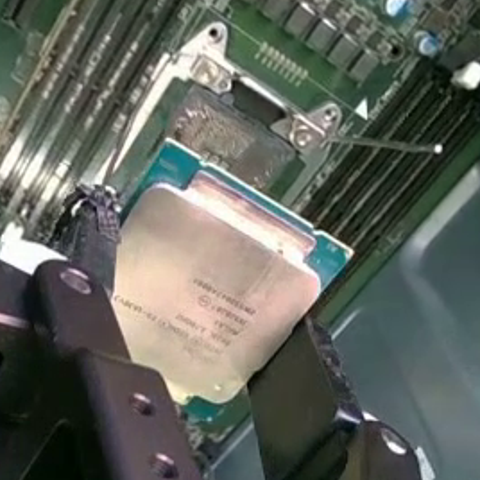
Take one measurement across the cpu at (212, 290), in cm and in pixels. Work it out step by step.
Actual size ≈ 4.2 cm
Endpoints: (121, 231), (285, 338)
Size in the image = √((285 − 121)² + (338 − 231)²) = 196 px
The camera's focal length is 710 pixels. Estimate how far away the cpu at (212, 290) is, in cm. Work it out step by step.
Depth = focal length × actual size ÷ size in the image = 710 × 4.2 ÷ 196 = 15.2 cm
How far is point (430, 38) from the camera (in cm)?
26.2
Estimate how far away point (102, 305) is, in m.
0.11
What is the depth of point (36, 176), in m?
0.30
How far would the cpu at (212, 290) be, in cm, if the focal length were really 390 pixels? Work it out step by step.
Depth = focal length × actual size ÷ size in the image = 390 × 4.2 ÷ 196 = 8.4 cm
